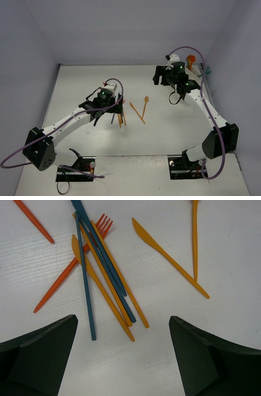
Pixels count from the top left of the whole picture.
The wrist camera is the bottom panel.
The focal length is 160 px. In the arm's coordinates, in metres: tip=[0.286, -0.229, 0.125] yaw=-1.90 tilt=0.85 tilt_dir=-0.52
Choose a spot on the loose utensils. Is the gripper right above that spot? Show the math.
Loose utensils: pixel (106, 278)
Where the gripper would land: (111, 307)
Offset right in the picture ≈ -0.007 m
Offset up in the picture ≈ 0.046 m
Picture right, in the arm's axes = (cos(yaw), sin(yaw)) = (cos(-1.90), sin(-1.90)) = (-0.323, -0.946)
Picture up, in the arm's axes = (-sin(yaw), cos(yaw)) = (0.946, -0.323)
Move = offset right × picture right + offset up × picture up = -0.007 × (-0.323, -0.946) + 0.046 × (0.946, -0.323) = (0.046, -0.008) m
New position = tip + move = (0.286, -0.229) + (0.046, -0.008) = (0.332, -0.237) m
Length of the move = √(0.046² + (-0.008)²) = 0.047 m
Lined up (within 0.02 m)? 0.047 ≥ 0.02, so no
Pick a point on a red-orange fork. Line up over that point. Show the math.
Red-orange fork: pixel (57, 281)
Where the gripper would land: (111, 307)
Offset right in the picture ≈ -0.079 m
Offset up in the picture ≈ 0.040 m
Picture right, in the arm's axes = (cos(yaw), sin(yaw)) = (cos(-1.90), sin(-1.90)) = (-0.323, -0.946)
Picture up, in the arm's axes = (-sin(yaw), cos(yaw)) = (0.946, -0.323)
Move = offset right × picture right + offset up × picture up = -0.079 × (-0.323, -0.946) + 0.040 × (0.946, -0.323) = (0.063, 0.062) m
New position = tip + move = (0.286, -0.229) + (0.063, 0.062) = (0.349, -0.167) m
Length of the move = √(0.063² + 0.062²) = 0.088 m
Already lined up (within 0.02 m)? 0.088 ≥ 0.02, so no
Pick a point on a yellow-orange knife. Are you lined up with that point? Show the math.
Yellow-orange knife: pixel (179, 267)
Where the gripper would land: (111, 307)
Offset right in the picture ≈ 0.113 m
Offset up in the picture ≈ 0.065 m
Picture right, in the arm's axes = (cos(yaw), sin(yaw)) = (cos(-1.90), sin(-1.90)) = (-0.323, -0.946)
Picture up, in the arm's axes = (-sin(yaw), cos(yaw)) = (0.946, -0.323)
Move = offset right × picture right + offset up × picture up = 0.113 × (-0.323, -0.946) + 0.065 × (0.946, -0.323) = (0.025, -0.128) m
New position = tip + move = (0.286, -0.229) + (0.025, -0.128) = (0.311, -0.357) m
Length of the move = √(0.025² + (-0.128)²) = 0.130 m
Lined up (within 0.02 m)? 0.130 ≥ 0.02, so no
